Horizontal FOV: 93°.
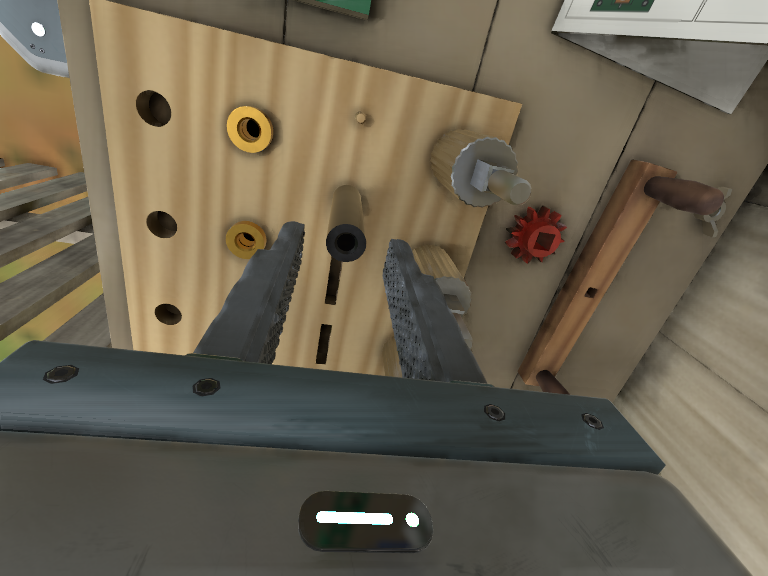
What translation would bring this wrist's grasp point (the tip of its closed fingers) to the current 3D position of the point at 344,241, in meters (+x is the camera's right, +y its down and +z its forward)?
(-0.003, -0.009, 0.027)

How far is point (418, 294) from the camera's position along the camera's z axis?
5.74 inches

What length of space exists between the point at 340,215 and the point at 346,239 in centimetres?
1.8

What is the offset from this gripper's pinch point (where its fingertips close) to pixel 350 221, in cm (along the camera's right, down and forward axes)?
(0.2, -1.8, 0.9)

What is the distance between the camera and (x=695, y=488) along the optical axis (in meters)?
0.40

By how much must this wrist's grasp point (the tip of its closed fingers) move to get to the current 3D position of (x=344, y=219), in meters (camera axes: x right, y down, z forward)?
(-0.002, -0.020, 0.011)

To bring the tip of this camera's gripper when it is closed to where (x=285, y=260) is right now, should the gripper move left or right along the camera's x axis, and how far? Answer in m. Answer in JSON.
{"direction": "left", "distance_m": 0.019}

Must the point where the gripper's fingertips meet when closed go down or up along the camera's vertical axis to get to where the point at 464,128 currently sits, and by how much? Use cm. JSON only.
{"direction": "up", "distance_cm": 10.8}

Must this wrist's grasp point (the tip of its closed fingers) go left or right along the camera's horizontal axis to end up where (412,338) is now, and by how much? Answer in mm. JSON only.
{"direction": "right", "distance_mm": 32}

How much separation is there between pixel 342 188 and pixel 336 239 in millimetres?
95

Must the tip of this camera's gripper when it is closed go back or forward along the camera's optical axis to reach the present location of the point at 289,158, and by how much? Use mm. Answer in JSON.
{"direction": "forward", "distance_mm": 85}

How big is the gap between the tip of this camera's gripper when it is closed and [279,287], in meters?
0.08

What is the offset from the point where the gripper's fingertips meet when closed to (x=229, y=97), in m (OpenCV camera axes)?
(-0.092, -0.120, 0.062)

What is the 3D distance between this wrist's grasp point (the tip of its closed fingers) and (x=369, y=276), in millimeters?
140

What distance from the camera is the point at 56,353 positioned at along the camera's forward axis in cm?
6.7

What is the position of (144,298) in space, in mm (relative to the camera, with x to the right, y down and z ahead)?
(-223, 10, 336)

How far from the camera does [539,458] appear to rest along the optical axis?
7.0 centimetres

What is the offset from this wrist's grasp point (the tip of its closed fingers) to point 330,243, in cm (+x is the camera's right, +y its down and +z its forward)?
(-1.0, -0.5, 0.8)

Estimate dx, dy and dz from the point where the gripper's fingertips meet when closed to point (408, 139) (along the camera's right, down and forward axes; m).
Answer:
(0.042, -0.099, 0.086)

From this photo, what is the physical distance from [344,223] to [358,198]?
7.9 centimetres
